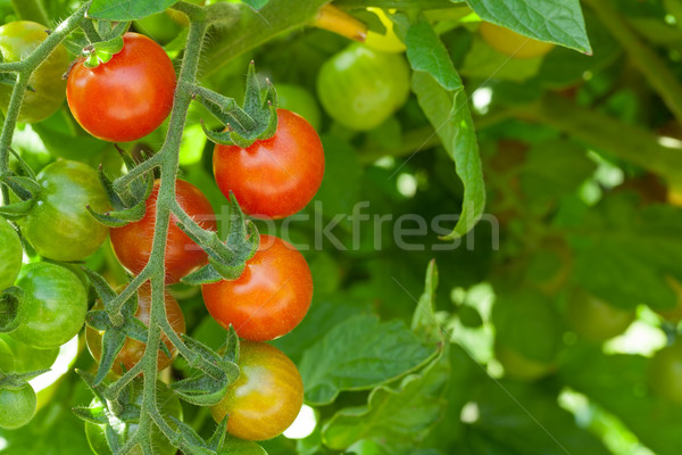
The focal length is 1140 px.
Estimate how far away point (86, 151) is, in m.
0.341
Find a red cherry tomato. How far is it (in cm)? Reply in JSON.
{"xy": [264, 292], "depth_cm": 28.7}
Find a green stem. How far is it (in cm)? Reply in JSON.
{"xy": [164, 218], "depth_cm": 26.2}
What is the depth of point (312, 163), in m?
0.293
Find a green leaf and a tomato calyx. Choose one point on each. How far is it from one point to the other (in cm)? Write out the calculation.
Green leaf: at (447, 116), depth ≈ 31.7 cm
Tomato calyx: at (221, 250), depth ≈ 26.8 cm
Offset in the image plane ≈ 6.8 cm
Depth offset = 31.7 − 26.8 = 4.9 cm
Straight-line distance = √(offset in the image plane² + depth offset²) = √(6.8² + 4.9²) = 8.4 cm
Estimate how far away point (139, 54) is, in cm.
27.9
